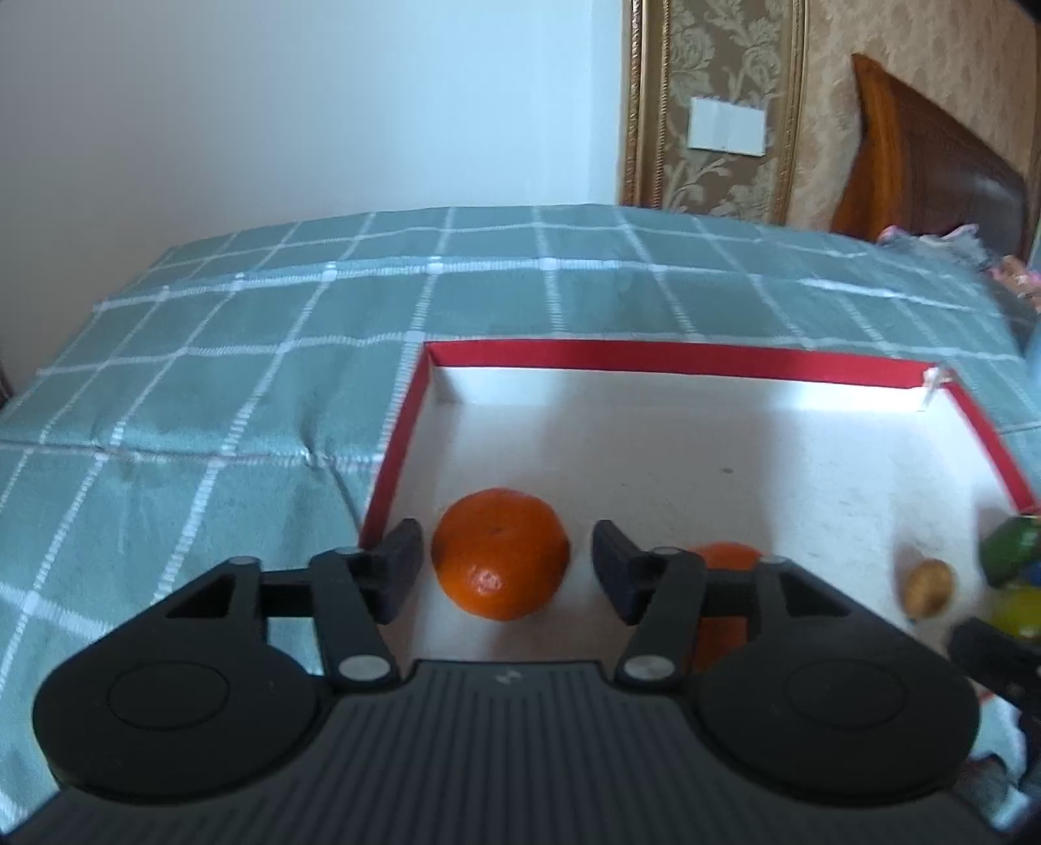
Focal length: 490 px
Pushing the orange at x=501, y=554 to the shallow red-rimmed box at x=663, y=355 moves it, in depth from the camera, farther
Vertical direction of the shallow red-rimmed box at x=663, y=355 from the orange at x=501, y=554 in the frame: up
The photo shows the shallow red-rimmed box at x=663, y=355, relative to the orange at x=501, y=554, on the right.
